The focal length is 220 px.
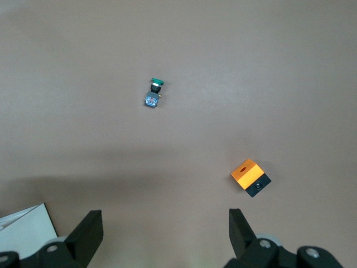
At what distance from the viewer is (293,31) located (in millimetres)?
620

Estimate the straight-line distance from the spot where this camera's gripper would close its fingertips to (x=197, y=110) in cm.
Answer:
50.4

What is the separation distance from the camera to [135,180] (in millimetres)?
668

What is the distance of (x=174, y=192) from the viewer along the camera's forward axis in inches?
26.45

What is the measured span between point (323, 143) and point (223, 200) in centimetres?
35.3

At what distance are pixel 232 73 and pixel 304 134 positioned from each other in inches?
11.33

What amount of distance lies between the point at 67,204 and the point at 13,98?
1.188 feet

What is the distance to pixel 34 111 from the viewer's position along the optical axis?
64.7 cm

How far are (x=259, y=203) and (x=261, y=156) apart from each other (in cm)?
15.2

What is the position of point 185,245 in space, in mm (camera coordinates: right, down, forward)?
(18, 355, 690)

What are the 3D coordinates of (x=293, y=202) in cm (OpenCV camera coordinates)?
(36.0, 21.2, 67.4)

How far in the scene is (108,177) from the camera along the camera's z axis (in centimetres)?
66.7

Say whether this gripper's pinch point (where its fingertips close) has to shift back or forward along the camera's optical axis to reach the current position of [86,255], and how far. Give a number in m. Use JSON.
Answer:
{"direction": "back", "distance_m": 0.037}

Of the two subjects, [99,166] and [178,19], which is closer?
[178,19]

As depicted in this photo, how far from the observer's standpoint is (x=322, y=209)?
67.5cm

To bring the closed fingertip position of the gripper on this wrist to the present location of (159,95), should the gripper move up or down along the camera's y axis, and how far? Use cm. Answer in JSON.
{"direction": "up", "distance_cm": 17.4}

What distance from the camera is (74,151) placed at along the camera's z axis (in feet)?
2.163

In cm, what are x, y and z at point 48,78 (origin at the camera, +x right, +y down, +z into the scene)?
(-39.0, -16.8, 63.7)

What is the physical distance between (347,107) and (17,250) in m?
0.974

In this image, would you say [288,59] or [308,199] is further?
[308,199]

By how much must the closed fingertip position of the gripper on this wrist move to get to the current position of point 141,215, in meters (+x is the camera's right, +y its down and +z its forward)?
(-0.111, 0.196, 0.516)

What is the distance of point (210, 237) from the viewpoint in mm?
687

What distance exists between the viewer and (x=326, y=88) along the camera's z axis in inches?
25.05

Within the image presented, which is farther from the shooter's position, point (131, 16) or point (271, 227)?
point (271, 227)

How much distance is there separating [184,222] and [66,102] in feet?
1.700
